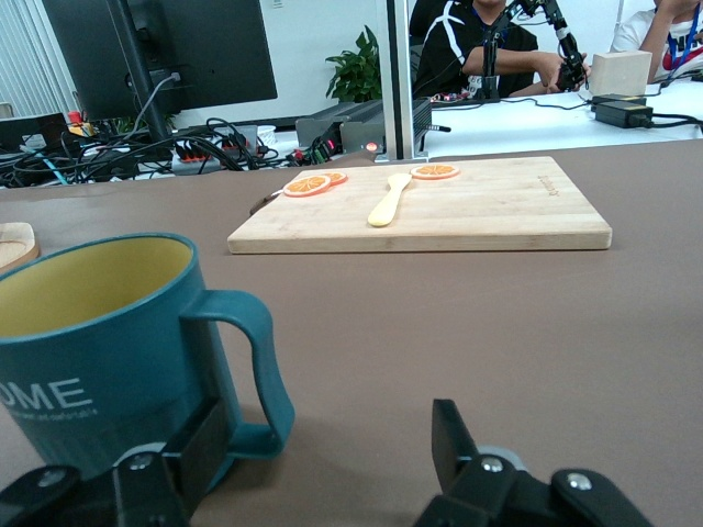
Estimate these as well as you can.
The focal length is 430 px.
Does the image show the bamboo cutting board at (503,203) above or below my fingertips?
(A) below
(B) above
B
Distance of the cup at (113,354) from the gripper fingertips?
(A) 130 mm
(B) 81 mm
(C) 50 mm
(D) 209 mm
B
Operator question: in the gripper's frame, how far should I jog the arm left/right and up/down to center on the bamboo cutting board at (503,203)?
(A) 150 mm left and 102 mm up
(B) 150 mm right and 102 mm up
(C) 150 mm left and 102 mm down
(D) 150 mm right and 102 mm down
B
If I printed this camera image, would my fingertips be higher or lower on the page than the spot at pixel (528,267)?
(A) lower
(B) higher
A
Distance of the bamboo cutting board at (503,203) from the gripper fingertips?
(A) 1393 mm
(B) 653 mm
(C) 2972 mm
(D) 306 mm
D
